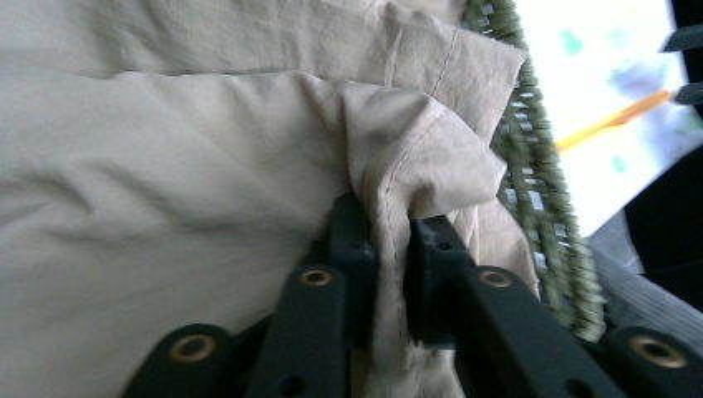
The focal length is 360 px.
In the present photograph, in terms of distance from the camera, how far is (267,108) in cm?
12.8

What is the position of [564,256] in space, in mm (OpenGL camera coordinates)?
(83, -22, -140)

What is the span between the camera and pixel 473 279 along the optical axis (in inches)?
2.83

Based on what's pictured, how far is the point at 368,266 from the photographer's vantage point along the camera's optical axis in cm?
7.8

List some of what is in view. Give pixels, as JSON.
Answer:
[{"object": "crumpled beige cloth", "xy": [208, 166]}]

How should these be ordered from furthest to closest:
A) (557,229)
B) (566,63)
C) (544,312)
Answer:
(566,63) > (557,229) > (544,312)

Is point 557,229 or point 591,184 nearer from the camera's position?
point 557,229

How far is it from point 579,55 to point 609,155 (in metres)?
0.11

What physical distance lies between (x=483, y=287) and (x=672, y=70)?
0.61 metres

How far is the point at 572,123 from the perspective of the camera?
357mm

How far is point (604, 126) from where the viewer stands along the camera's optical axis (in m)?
0.39

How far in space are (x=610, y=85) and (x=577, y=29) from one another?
79 mm

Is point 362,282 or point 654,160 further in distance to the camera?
point 654,160

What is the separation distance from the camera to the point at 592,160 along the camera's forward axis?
372 mm

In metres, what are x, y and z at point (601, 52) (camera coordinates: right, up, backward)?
(0.275, 0.162, -0.393)

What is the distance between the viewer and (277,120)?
129 mm

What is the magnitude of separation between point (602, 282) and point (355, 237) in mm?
499

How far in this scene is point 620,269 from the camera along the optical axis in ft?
1.49
